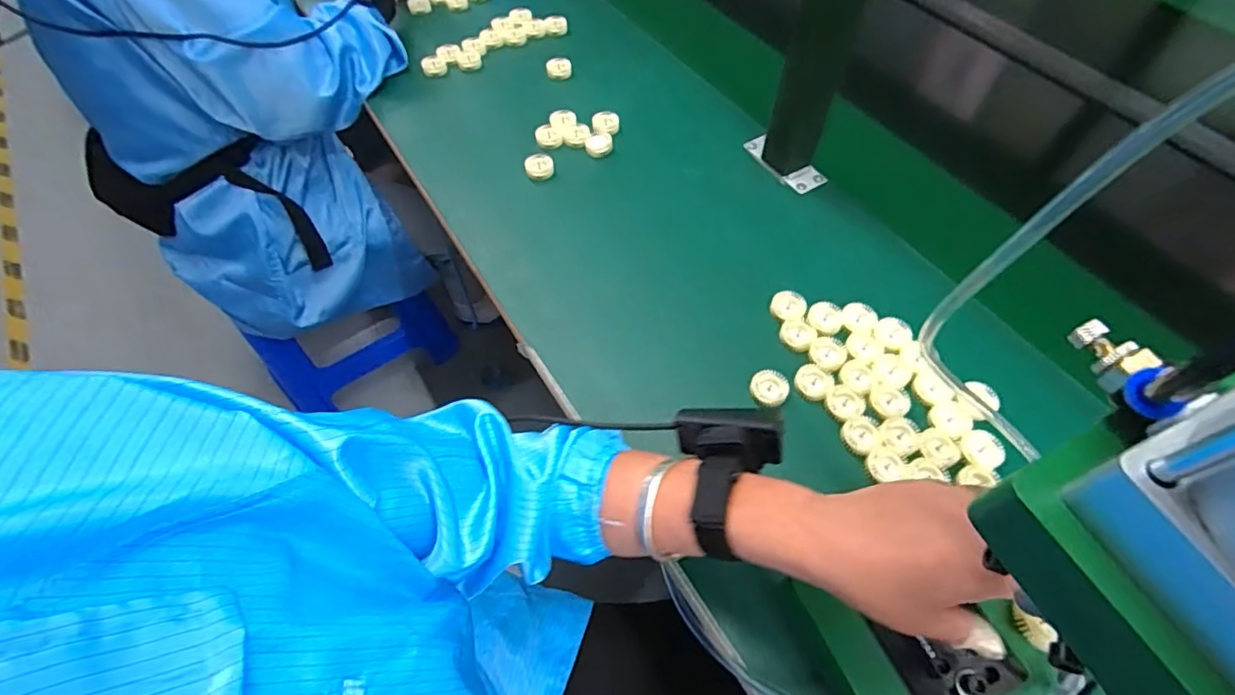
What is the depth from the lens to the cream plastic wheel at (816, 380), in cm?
49.9
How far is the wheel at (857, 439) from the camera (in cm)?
47.4
